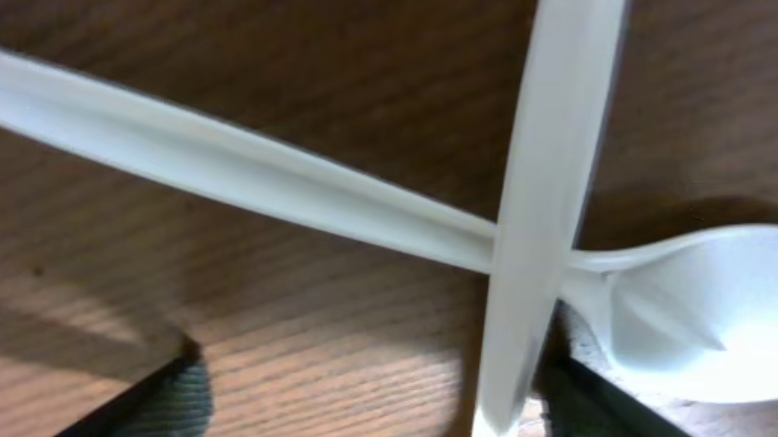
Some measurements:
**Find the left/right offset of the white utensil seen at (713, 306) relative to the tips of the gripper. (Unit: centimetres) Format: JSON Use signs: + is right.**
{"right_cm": 5.8}

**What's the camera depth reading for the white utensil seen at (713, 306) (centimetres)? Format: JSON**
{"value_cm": 8.1}

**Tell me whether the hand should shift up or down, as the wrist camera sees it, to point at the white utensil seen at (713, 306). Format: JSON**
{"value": "up"}

